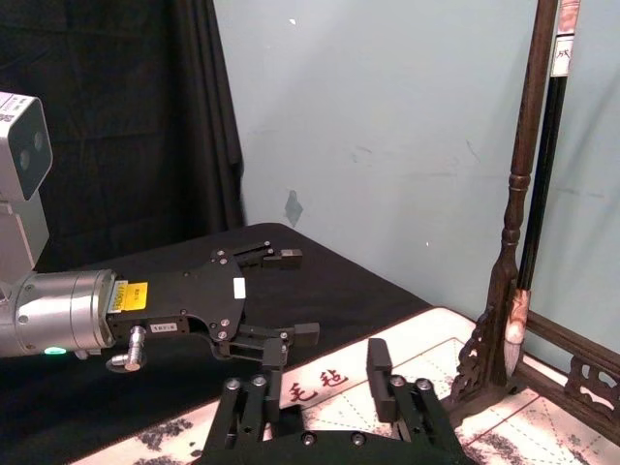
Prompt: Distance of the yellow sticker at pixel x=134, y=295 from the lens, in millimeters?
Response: 276

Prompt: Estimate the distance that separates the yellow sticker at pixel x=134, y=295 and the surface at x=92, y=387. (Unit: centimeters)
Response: 15.6

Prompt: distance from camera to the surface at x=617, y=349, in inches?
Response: 12.2

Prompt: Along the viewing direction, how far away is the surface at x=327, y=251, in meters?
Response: 0.624

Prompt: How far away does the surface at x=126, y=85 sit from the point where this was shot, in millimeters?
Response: 758

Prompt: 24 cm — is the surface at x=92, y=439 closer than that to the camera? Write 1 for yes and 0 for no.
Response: 0

